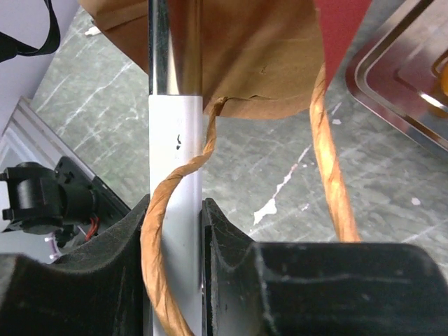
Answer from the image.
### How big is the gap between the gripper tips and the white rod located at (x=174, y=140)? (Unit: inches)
Looks like 1.7in.

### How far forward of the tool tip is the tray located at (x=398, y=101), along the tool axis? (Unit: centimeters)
Approx. 17.4cm.

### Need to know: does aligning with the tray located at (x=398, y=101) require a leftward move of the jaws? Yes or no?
no

